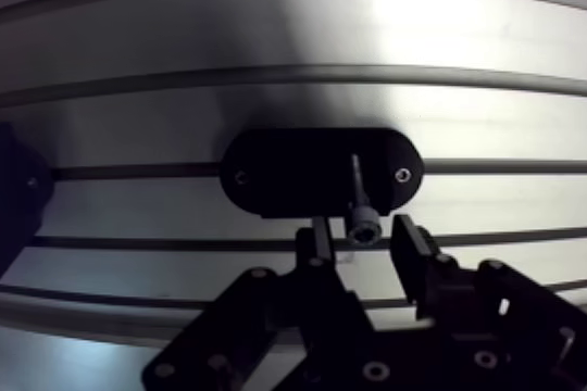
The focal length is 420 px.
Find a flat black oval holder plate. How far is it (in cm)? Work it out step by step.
Pixel: (286, 173)
Endpoints: (219, 173), (423, 173)
Span in pixels = 423 - 219 = 204 px
True span ≈ 10.4 cm
Depth = focal length * true span / span in pixels = 420 * 10.4 / 204 = 21.4 cm
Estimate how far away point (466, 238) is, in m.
0.24
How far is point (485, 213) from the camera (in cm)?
22.9
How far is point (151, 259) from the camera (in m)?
0.25
